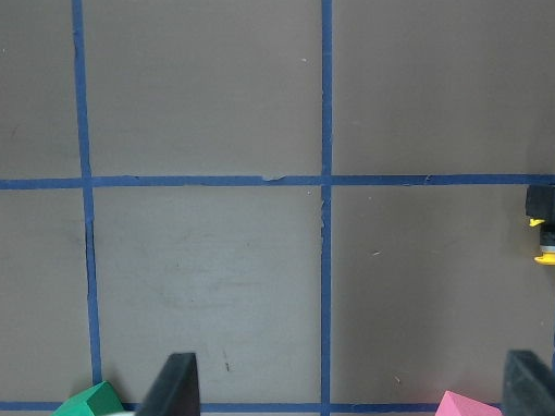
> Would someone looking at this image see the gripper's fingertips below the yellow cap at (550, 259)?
yes
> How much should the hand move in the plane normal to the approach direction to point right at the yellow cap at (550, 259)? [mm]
205 right; 47 down
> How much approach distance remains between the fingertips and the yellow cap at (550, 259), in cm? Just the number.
32.4
